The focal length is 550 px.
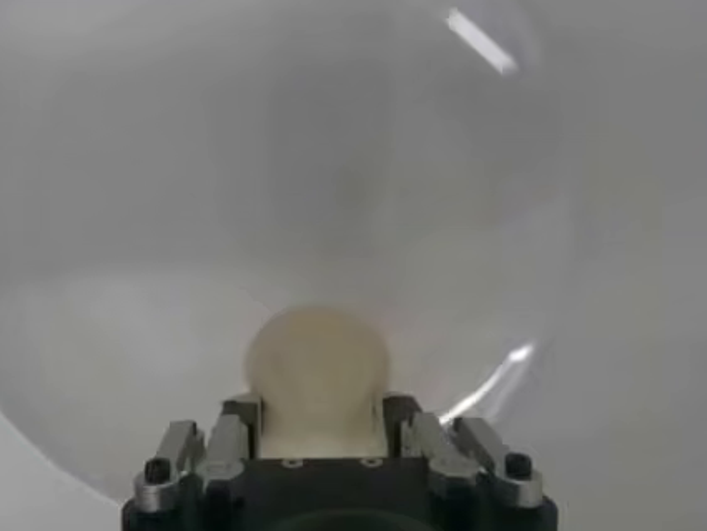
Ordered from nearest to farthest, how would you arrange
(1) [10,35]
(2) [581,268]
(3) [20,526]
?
(1) [10,35] → (3) [20,526] → (2) [581,268]

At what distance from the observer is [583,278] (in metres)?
0.345

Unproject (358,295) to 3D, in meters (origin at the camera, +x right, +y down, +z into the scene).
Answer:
(0.002, 0.016, 0.298)

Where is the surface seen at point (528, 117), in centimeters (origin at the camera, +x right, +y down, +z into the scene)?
(9.6, -8.2, 31.9)

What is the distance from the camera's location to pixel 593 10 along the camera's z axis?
0.334m

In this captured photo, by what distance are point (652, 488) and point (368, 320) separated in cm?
23.4

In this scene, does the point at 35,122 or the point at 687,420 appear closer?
the point at 35,122

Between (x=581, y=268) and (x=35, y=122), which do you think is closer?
(x=35, y=122)

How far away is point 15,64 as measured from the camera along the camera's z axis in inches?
9.17

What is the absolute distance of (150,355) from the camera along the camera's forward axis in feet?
0.876

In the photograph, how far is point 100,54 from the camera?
248 mm

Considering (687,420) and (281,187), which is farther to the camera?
(687,420)

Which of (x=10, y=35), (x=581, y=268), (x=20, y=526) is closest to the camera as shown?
(x=10, y=35)

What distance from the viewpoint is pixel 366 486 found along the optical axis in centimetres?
15.2

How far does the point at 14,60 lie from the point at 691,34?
1.236 ft

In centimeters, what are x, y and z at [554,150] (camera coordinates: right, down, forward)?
(11.4, -6.5, 33.0)

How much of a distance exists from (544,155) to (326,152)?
0.128 m

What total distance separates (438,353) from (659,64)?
0.720 ft

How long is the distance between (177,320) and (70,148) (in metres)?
0.096

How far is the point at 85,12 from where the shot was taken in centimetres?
24.2

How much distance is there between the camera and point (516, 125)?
0.317 meters

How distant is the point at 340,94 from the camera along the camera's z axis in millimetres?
285

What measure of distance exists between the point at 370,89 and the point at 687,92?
8.13 inches
